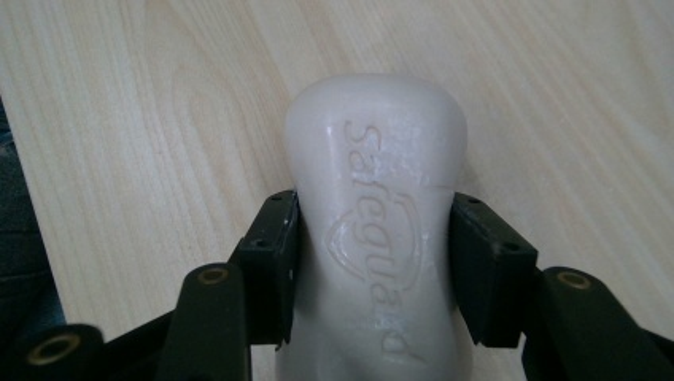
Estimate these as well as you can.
Checking: how far is the surface at (412, 365) from my camera right now?
[A] 3 inches [B] 2 inches
A
Checking: how far is the surface at (431, 232) from my camera right now?
[A] 10 inches [B] 3 inches [C] 5 inches
B
Checking: how far is the surface at (131, 61) from my camera right now?
[A] 6 inches [B] 41 inches [C] 11 inches [D] 21 inches
A
Checking: how far is the surface at (414, 102) from my camera right now?
[A] 5 inches [B] 3 inches
B
